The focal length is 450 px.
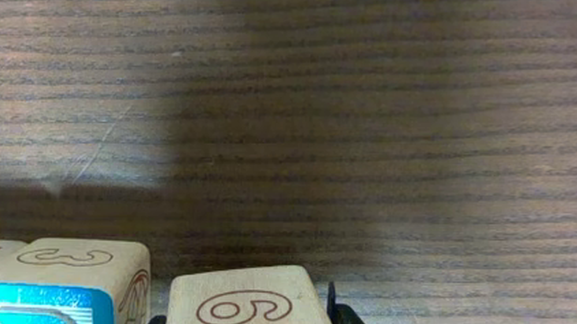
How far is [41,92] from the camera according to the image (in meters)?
0.101

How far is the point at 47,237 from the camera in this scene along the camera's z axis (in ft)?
0.344

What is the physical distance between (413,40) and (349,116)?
22mm

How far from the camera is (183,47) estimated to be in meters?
0.103

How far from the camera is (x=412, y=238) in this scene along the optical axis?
11.2 cm

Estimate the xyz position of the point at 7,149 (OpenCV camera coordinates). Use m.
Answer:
(-0.069, -0.003, 0.102)

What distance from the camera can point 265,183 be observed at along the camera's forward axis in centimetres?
10.8

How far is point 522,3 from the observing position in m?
0.108

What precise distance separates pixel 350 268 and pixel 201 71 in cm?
6.0

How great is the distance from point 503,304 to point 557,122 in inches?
1.82

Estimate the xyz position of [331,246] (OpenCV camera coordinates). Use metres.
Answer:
(0.010, 0.021, 0.111)

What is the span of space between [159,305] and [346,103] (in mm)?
68

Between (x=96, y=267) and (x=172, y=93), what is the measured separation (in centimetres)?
4.3

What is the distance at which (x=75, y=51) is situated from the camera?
0.331 feet

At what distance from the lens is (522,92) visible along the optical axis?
0.111m

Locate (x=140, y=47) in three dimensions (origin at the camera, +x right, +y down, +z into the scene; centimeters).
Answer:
(-3.5, -2.7, 10.2)

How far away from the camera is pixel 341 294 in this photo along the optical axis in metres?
0.112

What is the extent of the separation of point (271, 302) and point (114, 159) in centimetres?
5.2
